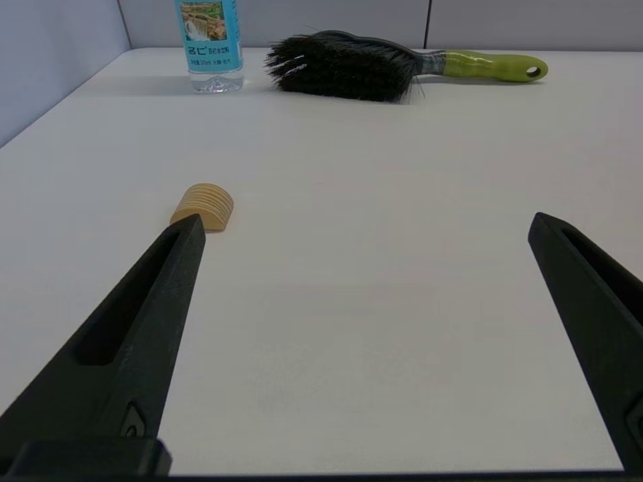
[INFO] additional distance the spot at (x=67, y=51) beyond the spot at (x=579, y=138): 10.7 centimeters
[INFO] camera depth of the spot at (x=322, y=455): 17.3 centimeters
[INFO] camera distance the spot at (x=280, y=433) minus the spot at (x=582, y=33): -38.1 centimeters
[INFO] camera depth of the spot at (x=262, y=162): 35.7 centimeters
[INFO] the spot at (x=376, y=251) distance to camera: 26.8 centimeters
